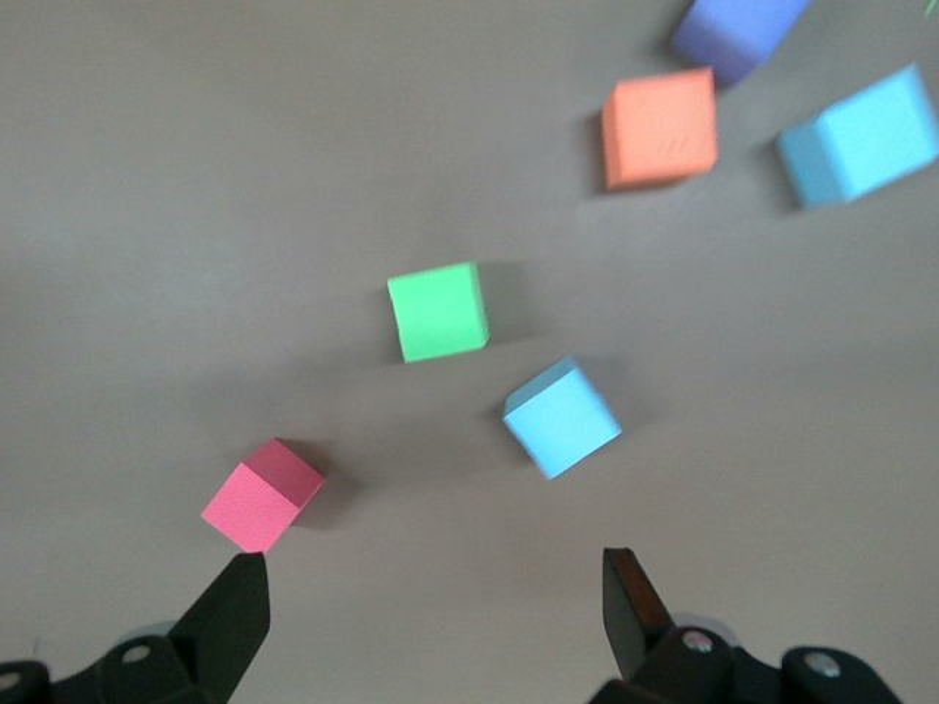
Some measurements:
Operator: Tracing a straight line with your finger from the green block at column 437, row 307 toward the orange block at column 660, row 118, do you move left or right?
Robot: right
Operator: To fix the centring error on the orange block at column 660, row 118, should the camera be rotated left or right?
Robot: right
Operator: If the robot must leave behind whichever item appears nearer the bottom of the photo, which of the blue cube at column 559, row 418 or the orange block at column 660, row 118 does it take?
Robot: the orange block
